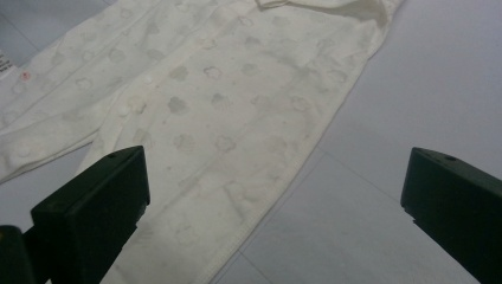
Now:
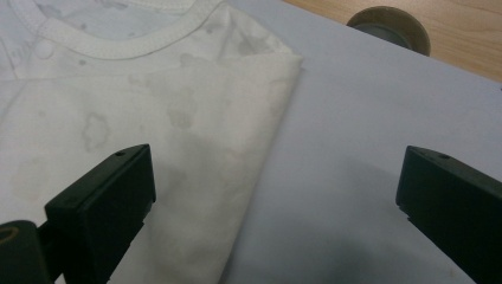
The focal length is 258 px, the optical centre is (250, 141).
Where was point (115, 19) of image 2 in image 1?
out of view
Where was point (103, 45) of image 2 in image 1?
out of view
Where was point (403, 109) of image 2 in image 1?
out of view
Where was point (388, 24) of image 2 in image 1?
out of view
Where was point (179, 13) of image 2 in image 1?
out of view
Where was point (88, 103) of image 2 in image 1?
out of view
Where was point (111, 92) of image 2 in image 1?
out of view
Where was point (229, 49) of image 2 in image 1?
out of view
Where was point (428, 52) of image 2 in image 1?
out of view
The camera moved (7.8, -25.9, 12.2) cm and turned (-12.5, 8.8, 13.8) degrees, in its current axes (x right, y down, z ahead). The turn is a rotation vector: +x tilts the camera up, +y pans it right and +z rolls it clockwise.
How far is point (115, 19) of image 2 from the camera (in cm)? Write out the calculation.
Same point in image 1: out of view, so can't triangulate
Depth by eye ≈ 13.3 cm
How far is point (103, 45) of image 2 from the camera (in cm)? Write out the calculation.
Same point in image 1: out of view, so can't triangulate
Depth by eye ≈ 12.8 cm
